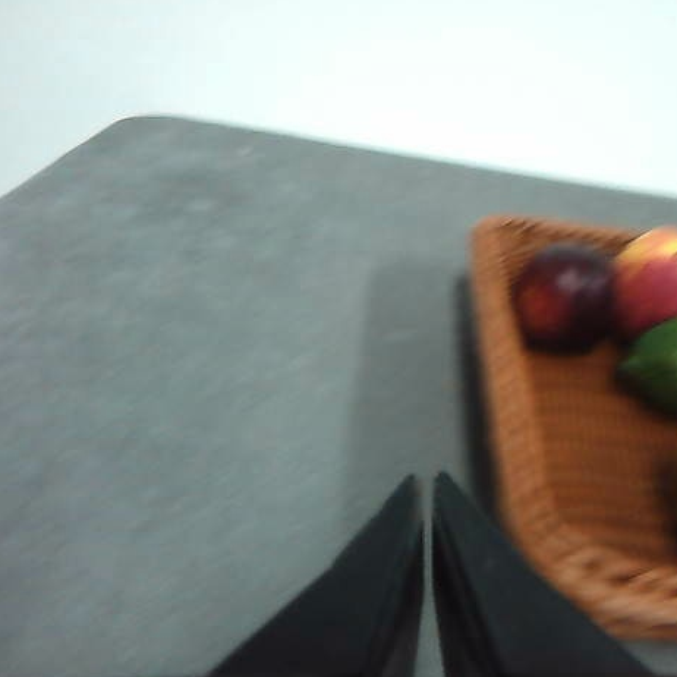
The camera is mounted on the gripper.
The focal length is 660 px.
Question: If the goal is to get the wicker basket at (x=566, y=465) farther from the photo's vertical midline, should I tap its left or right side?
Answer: Left.

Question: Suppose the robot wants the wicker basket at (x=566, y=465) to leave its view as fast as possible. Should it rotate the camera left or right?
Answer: Left.

